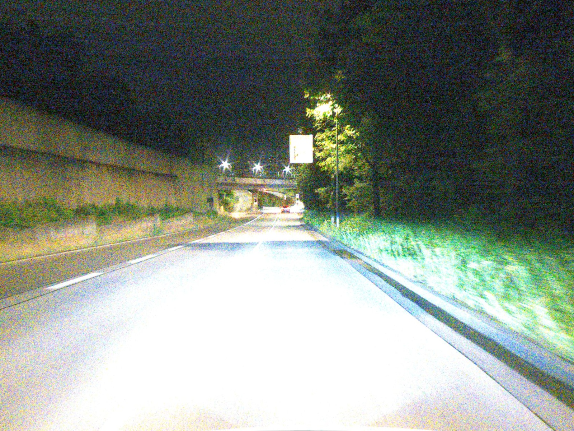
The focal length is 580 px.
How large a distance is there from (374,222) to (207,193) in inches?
1931

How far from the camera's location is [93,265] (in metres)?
17.1

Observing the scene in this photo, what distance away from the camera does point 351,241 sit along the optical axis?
23804 mm

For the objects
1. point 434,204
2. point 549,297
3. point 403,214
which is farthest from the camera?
point 403,214

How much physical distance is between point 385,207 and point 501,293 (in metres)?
23.3

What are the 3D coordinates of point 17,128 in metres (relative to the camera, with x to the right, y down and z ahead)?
(-12.00, -3.70, 26.04)

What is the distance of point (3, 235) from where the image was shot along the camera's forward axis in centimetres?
2004

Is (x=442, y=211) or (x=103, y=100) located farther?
(x=103, y=100)

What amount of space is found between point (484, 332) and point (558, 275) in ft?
8.37

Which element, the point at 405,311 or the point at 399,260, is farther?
the point at 399,260

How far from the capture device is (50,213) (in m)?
25.1

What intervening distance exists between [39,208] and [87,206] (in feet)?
17.7

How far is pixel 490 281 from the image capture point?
9.27 meters

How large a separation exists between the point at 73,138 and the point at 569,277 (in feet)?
97.0

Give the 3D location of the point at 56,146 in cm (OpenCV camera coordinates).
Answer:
(-1204, -346, 3048)

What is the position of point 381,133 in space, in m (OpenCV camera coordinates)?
(2.97, -2.47, 18.13)

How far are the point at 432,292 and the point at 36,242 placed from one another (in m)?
15.8

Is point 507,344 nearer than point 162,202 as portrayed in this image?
Yes

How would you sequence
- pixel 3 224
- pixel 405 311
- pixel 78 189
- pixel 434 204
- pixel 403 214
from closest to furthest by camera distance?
pixel 405 311 < pixel 3 224 < pixel 434 204 < pixel 403 214 < pixel 78 189

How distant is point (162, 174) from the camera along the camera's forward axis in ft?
182

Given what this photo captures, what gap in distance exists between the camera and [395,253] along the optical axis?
16.4 m

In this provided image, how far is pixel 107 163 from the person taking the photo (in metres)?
39.0

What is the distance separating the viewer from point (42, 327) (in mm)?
7714
